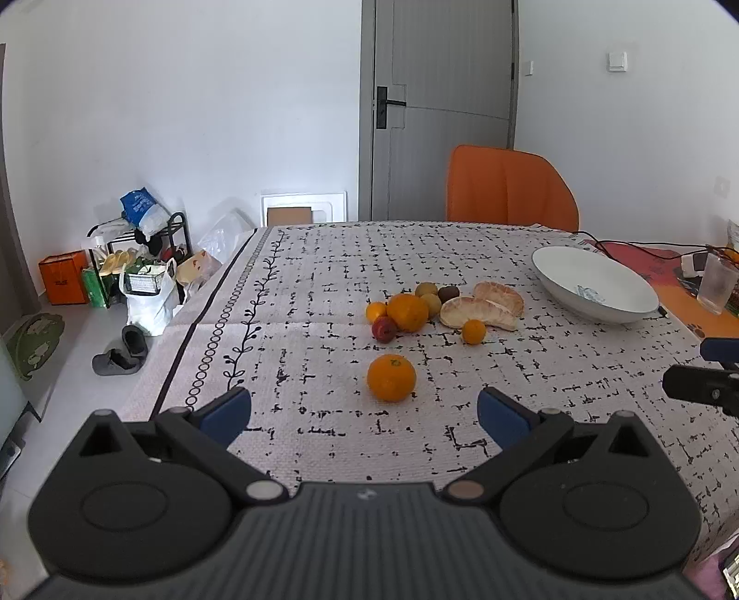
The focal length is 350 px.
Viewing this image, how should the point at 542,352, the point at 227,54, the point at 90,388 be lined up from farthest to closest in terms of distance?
the point at 227,54
the point at 90,388
the point at 542,352

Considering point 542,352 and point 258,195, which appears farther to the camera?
point 258,195

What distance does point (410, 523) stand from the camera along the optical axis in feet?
0.17

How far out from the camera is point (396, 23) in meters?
1.31

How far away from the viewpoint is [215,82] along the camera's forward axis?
4.549 ft

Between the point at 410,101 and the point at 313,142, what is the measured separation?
555 mm

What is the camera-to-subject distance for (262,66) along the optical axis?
1381 millimetres

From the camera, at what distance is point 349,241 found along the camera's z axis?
0.57m

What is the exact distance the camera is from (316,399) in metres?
0.26

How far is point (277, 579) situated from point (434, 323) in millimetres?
340

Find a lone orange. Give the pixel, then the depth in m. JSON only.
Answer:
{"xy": [391, 376], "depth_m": 0.255}

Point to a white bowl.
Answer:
(554, 272)

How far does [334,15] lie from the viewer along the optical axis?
126.9 centimetres

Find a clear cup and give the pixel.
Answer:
[715, 282]

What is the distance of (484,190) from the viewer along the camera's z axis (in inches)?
34.86

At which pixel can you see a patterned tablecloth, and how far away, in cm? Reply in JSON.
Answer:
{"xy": [324, 295], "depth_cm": 39.8}

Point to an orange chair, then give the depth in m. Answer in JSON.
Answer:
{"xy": [508, 189], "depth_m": 0.929}

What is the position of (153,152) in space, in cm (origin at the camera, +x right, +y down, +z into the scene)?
(-120.7, -88.2, 151.8)

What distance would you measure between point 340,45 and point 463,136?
2.711 feet

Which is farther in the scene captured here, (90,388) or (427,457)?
(90,388)

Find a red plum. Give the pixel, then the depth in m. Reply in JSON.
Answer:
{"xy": [384, 328], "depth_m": 0.326}

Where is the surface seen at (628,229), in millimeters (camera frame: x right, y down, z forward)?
(952, -287, 957)

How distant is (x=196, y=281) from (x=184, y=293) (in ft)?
0.35
